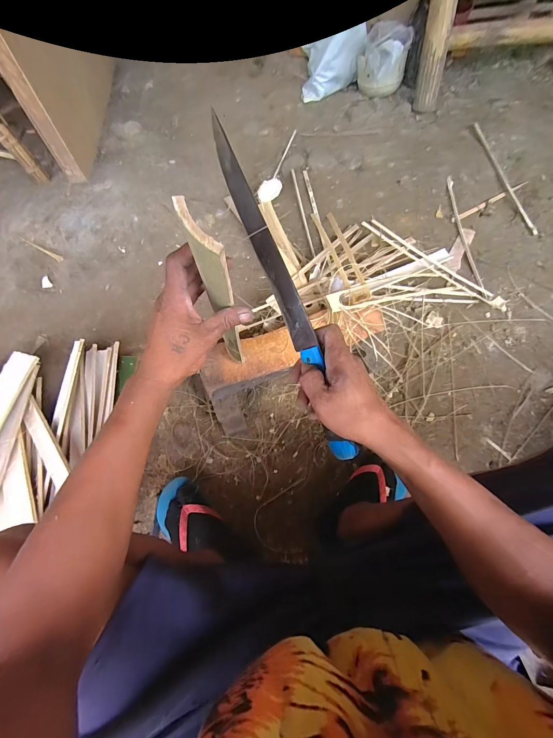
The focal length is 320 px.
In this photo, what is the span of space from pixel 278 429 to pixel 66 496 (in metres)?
0.532

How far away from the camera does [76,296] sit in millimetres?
887

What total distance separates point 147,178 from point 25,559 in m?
1.162

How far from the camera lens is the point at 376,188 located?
1087 mm

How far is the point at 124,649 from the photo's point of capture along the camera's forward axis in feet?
1.005

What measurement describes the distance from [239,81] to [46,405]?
1.457 meters

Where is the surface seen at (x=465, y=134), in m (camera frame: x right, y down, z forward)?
(0.698, -0.869, 1.188)

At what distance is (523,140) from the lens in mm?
1171

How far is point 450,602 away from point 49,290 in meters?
1.105

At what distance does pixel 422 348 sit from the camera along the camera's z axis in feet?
2.873

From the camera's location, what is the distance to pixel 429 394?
2.682 feet

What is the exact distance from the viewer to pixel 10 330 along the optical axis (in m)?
0.823

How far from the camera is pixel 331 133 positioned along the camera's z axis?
46.21 inches

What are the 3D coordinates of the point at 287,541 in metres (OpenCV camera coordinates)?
(0.023, 0.361, 0.673)

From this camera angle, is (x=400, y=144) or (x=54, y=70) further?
(x=400, y=144)

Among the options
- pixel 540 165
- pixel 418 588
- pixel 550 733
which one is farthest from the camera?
pixel 540 165

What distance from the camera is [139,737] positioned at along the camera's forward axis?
290 millimetres

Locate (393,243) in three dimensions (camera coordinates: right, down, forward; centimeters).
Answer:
(35.8, -38.2, 97.8)

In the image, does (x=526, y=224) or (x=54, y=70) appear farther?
(x=526, y=224)

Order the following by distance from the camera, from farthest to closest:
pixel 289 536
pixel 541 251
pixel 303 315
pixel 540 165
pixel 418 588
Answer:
pixel 540 165 > pixel 541 251 > pixel 289 536 > pixel 418 588 > pixel 303 315

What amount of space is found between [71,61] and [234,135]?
50.8 cm

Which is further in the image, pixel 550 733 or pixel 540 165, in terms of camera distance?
pixel 540 165

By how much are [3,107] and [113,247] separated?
706 millimetres
